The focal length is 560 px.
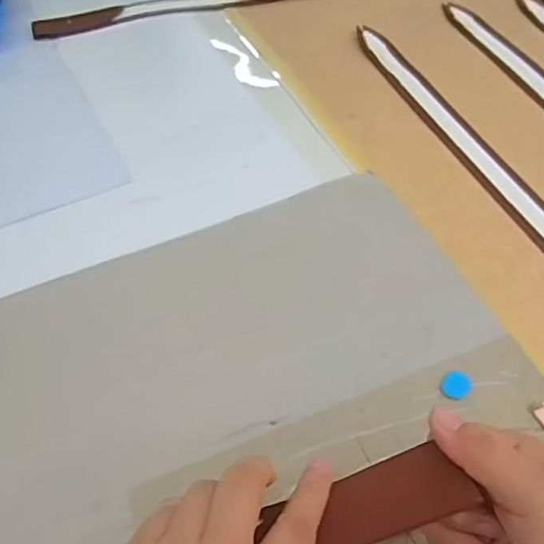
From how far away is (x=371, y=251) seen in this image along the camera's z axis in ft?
1.444

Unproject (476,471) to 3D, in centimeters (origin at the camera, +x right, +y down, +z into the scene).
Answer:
(9.3, 9.1, 25.7)

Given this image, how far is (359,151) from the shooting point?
0.541 metres

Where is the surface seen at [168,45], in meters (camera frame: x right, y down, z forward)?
(-0.117, -0.253, 0.644)

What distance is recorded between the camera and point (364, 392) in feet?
1.234

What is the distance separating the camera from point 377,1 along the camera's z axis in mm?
703

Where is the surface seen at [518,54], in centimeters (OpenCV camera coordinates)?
(26.4, -23.3, 62.9)

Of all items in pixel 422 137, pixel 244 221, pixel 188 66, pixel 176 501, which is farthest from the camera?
pixel 188 66

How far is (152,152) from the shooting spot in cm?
54.0

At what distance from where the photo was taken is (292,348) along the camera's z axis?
0.400 metres

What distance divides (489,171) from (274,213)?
0.196m

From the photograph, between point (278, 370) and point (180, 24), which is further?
point (180, 24)

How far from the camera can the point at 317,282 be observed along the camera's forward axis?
1.415ft

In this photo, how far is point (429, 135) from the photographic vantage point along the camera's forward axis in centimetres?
54.5

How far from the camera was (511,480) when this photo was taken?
0.246m

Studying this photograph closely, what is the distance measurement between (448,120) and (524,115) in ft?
0.256

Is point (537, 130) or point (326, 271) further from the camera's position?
point (537, 130)

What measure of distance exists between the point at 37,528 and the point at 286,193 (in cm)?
31.7

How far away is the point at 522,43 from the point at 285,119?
302mm

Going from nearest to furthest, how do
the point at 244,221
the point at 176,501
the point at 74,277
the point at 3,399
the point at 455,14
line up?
the point at 176,501 → the point at 3,399 → the point at 74,277 → the point at 244,221 → the point at 455,14

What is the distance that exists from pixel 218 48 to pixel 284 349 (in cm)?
38.7

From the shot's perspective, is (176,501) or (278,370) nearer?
(176,501)

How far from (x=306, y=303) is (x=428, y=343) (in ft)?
0.299
